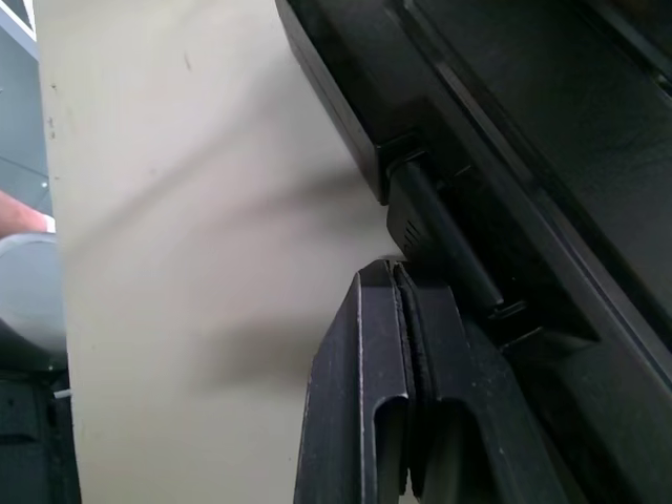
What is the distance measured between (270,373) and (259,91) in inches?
3.34

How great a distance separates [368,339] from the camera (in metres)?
0.065

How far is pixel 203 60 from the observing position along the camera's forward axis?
5.50 inches

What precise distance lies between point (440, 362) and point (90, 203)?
11.2 centimetres

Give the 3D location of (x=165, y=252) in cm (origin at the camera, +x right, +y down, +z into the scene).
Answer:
(-4.5, 0.0, 11.3)

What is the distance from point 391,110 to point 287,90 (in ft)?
0.176

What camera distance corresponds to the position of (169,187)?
12.2 cm

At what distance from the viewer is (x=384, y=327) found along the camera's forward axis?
0.068m

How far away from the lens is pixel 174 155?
0.126m

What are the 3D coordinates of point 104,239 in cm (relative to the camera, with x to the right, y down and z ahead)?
(-6.5, -0.3, 11.8)

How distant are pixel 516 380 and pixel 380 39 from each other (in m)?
0.074

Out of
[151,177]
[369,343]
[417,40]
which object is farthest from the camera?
[151,177]

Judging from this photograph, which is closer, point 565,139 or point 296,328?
point 565,139

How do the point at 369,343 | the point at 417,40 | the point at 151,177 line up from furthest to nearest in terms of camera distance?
the point at 151,177 → the point at 417,40 → the point at 369,343

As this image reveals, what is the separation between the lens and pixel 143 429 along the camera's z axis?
9.7 centimetres

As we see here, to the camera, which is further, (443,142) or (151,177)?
(151,177)

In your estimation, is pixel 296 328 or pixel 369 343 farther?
pixel 296 328

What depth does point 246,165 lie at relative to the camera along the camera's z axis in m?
0.120

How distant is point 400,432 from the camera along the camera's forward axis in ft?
0.195

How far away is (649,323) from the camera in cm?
6.1

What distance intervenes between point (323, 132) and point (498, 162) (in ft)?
0.190

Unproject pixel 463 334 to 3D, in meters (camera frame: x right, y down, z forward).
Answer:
(0.022, 0.014, 0.068)

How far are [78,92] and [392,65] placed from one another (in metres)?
0.118
